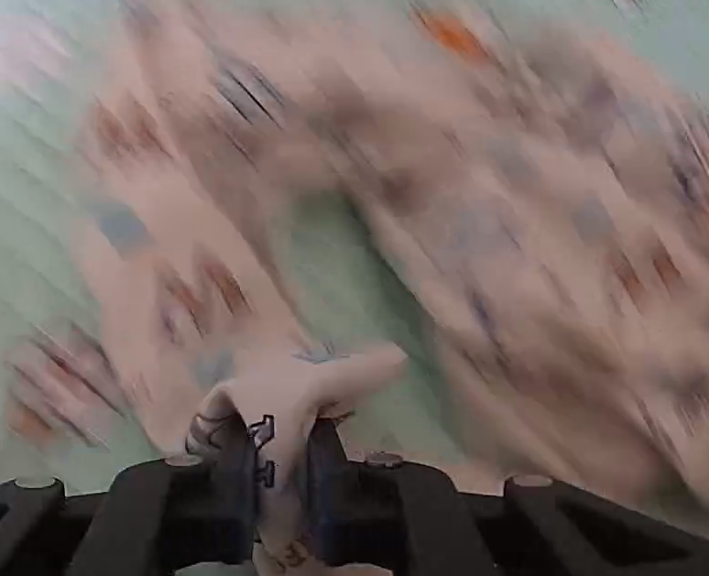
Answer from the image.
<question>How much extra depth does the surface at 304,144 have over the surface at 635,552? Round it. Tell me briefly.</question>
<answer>Around 7 inches, I think.</answer>
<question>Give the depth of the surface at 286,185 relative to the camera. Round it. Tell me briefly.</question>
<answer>The depth is 10 inches.</answer>
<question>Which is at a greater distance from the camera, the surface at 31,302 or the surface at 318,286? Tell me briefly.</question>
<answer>The surface at 318,286 sits farther back.</answer>
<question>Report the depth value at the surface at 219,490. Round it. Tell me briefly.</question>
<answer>4 inches, roughly.</answer>
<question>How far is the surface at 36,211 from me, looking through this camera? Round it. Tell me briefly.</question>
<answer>The depth is 9 inches.</answer>
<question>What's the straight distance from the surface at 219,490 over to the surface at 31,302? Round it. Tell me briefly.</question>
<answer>Just about 5 inches.</answer>
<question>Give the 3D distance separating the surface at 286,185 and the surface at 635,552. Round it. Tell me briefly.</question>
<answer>It comes to 8 inches.</answer>
